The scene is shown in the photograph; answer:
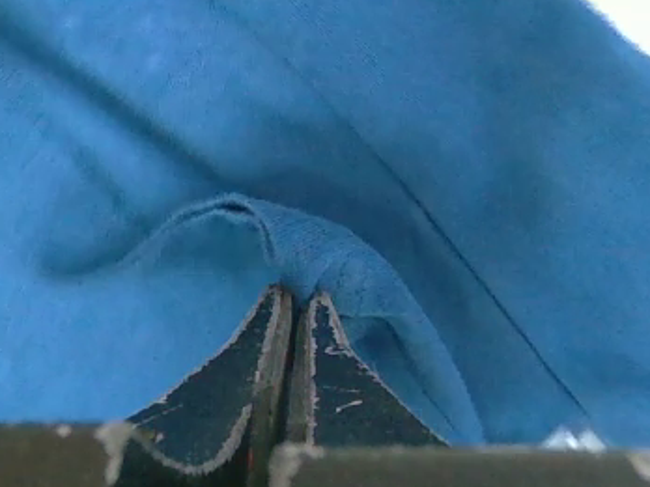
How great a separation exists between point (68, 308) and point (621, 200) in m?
0.131

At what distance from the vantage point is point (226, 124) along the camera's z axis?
0.520ft

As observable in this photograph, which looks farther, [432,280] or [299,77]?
[432,280]

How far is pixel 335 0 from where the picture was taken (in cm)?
14.9

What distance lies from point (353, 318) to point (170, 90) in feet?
0.215

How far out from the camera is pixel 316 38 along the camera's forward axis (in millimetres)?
151

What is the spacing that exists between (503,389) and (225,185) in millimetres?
86

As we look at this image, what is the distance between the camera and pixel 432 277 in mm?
176

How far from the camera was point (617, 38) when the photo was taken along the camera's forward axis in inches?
6.21

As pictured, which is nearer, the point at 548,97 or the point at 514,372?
the point at 548,97

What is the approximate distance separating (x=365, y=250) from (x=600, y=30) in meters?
0.071

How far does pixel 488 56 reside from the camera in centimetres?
15.9

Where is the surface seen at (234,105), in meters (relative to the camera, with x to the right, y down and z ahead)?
(-0.020, -0.030, 0.157)

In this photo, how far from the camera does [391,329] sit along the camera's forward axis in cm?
17.4

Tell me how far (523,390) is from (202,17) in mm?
118

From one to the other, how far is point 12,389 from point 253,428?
0.115 metres

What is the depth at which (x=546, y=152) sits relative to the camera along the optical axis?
164mm

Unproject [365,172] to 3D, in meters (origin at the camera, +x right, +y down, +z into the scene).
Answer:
(0.009, -0.016, 0.166)

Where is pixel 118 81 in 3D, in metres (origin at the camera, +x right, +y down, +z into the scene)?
(-0.043, -0.034, 0.153)

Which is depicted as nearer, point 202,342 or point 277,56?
point 277,56

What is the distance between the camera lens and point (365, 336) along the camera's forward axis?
0.176 meters
